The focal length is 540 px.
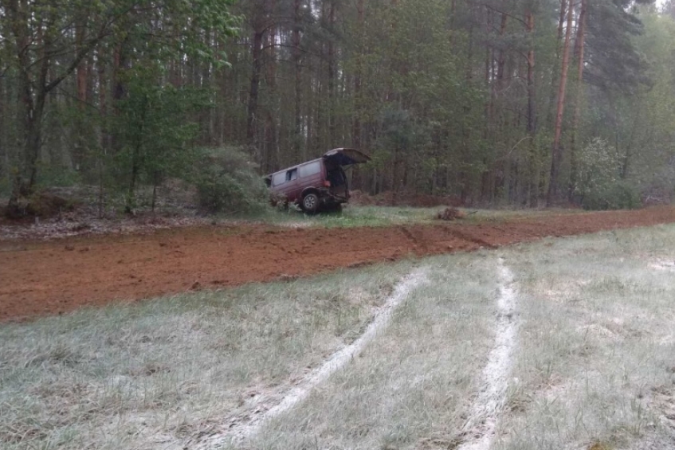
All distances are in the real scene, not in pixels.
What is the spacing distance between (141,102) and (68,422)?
33.5ft

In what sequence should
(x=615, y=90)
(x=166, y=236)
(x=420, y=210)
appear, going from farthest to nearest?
(x=615, y=90) > (x=420, y=210) > (x=166, y=236)

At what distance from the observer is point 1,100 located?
1266cm

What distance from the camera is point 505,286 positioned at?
7123 mm

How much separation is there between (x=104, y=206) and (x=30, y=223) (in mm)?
1758

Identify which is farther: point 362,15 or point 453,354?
point 362,15

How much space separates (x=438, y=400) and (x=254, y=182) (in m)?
11.6

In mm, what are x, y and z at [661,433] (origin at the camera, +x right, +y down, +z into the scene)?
(1930, 1246, 3164)

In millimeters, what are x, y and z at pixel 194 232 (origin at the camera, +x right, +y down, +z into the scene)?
(-2997, 153, 11327)

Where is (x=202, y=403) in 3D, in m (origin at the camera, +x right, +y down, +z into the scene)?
(-0.86, 1.14, 3.43)

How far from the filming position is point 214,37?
45.3ft

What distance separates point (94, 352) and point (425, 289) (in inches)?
155

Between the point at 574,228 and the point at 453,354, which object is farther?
the point at 574,228

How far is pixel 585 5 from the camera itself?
2431cm

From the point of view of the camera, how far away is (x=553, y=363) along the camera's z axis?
4219mm

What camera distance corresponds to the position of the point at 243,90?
23297 mm

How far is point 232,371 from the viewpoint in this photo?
155 inches

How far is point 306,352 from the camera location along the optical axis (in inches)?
175

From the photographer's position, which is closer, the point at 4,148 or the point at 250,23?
the point at 4,148

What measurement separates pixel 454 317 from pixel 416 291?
45.0 inches

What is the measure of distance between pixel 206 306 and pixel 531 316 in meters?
3.40

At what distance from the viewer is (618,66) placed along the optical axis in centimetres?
2715

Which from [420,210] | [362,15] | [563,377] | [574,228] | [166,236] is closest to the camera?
[563,377]
